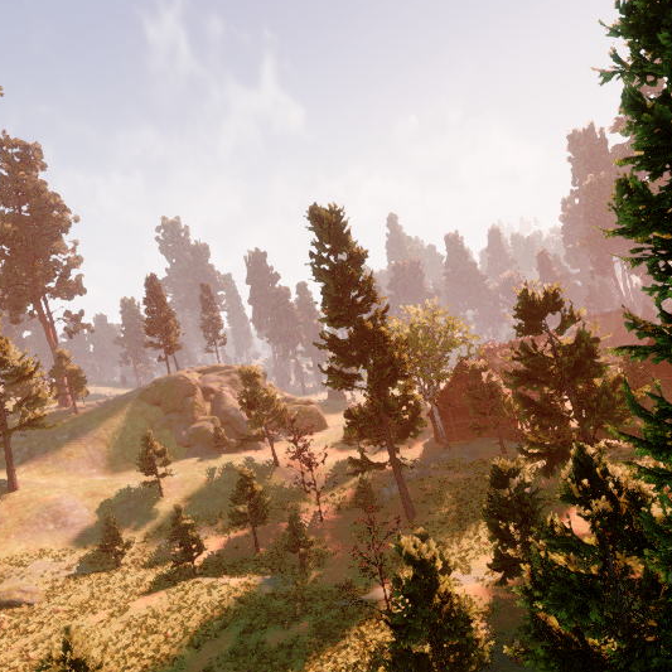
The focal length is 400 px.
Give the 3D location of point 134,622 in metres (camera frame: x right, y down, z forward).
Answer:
(-10.40, 14.86, 20.85)

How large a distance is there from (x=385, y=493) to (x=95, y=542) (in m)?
23.5

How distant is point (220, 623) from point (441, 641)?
43.8ft

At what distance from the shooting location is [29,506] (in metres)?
34.4

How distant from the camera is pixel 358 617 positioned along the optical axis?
1921 cm

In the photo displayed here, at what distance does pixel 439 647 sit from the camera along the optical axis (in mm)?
11889

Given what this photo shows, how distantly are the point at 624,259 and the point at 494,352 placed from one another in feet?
179

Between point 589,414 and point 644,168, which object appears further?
point 589,414

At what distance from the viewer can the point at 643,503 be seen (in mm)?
7179

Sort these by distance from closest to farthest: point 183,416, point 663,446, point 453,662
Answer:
point 663,446 → point 453,662 → point 183,416

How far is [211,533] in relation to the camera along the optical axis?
33.1 m

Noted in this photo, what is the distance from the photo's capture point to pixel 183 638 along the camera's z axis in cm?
1939

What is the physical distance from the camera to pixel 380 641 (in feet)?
55.9

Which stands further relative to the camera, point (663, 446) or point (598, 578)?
point (598, 578)

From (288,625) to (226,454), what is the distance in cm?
3061

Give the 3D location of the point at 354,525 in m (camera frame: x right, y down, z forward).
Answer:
(1.56, 14.95, 31.38)

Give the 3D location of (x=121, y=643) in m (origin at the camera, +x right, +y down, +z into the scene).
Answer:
(-10.30, 14.87, 19.40)

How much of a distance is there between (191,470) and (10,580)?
17792mm

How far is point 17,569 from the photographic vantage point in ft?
89.1

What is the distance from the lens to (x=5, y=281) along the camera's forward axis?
2366 inches

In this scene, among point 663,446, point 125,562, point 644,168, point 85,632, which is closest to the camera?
point 644,168

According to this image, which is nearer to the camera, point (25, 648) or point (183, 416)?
point (25, 648)

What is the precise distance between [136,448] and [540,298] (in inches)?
1818
